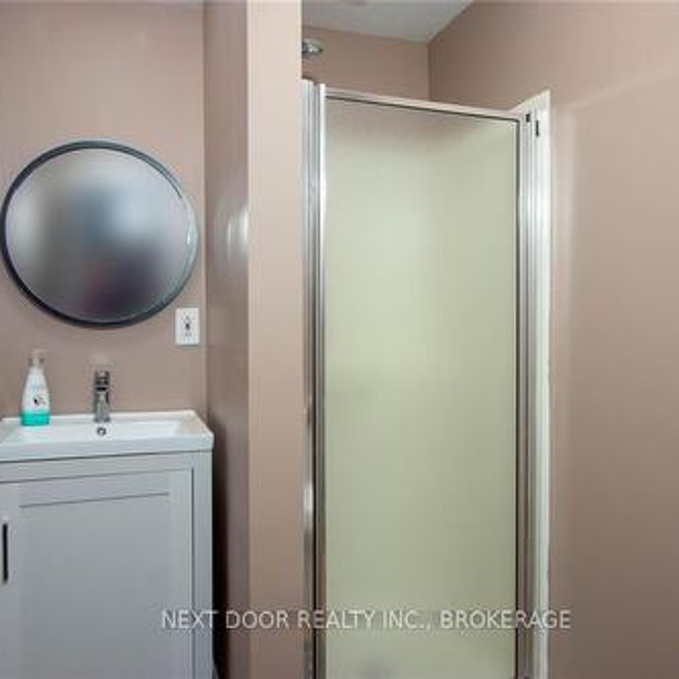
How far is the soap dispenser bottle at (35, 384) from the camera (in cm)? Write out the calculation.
Edges: (35, 350), (35, 426)
Actual size ≈ 24.7 cm
Size in the image = 426 − 350 = 76 px
Focal length ≈ 610 px
Distance = focal length × actual size / size in the image = 610 × 24.7 / 76 = 198.2 cm
